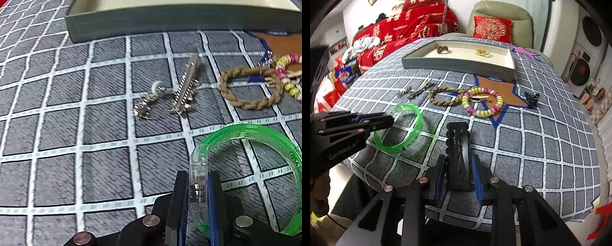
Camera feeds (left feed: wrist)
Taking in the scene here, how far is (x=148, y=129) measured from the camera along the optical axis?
160 mm

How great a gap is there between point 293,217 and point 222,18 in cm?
20.6

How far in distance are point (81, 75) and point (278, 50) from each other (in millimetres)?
206

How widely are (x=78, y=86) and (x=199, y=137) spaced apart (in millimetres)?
115

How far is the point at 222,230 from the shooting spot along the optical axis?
0.228ft

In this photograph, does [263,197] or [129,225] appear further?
[263,197]

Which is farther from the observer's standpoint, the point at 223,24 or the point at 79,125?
the point at 223,24

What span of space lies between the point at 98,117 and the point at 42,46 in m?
0.139

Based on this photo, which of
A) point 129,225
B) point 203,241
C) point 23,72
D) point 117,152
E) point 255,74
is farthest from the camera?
point 23,72

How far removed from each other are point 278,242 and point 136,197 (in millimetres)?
90

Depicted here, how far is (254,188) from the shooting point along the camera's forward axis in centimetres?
12.7

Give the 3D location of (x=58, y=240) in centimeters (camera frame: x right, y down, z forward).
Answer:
(-6.2, 7.1, 11.8)

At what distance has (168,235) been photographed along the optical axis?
0.071 meters

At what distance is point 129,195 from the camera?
0.438 ft

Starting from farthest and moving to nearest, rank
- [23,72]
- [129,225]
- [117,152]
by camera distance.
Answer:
[23,72] → [117,152] → [129,225]

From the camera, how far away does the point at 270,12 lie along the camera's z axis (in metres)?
0.207

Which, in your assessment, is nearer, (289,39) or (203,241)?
(203,241)

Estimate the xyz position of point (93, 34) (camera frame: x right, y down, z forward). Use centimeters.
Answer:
(-6.5, -9.4, 22.5)

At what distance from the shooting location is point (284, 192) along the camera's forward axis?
12.2 cm

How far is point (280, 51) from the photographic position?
0.205m

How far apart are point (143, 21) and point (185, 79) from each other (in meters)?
0.087

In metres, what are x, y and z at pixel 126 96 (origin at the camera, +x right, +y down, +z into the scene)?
(-0.020, -0.022, 0.181)

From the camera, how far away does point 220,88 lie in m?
0.174
